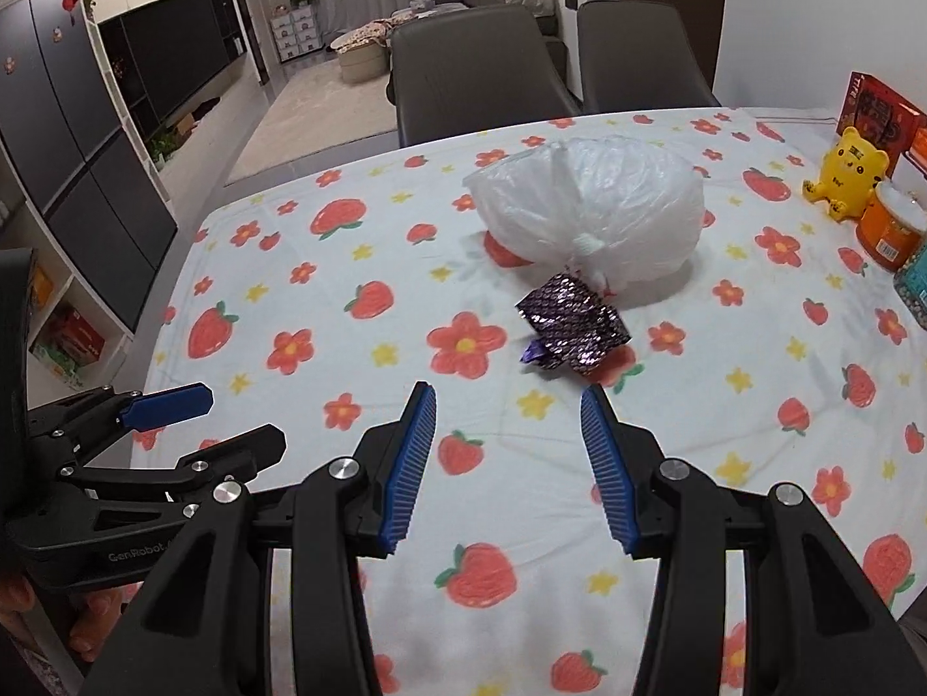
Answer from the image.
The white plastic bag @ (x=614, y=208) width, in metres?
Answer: 0.123 m
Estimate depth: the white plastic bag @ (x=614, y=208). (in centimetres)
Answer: 29.9 cm
